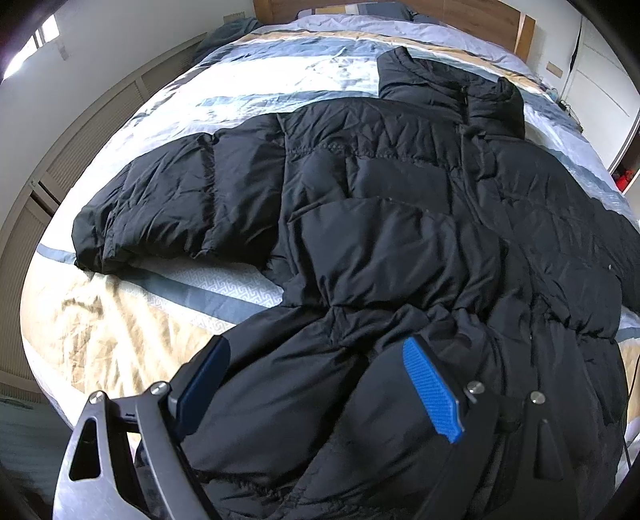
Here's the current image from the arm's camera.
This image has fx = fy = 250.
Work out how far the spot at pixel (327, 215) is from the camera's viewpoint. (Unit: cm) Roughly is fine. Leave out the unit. 18
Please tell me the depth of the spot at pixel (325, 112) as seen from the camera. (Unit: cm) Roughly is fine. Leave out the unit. 26
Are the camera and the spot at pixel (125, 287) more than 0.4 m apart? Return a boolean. False
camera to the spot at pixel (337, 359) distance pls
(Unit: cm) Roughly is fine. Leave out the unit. 14
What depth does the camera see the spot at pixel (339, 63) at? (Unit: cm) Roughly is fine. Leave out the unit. 47
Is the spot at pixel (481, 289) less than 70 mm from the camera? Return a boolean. False
